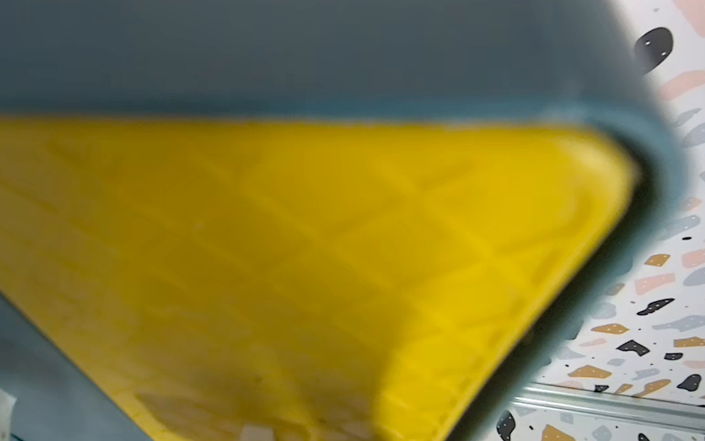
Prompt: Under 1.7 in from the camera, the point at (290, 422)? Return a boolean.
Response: false

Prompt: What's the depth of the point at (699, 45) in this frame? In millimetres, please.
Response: 420 mm

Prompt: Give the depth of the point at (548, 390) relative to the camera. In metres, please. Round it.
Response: 0.84 m

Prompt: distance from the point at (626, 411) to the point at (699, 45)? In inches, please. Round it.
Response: 24 in

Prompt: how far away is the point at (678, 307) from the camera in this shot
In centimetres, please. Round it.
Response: 67 cm

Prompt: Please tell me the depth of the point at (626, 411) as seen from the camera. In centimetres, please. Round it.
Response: 84 cm

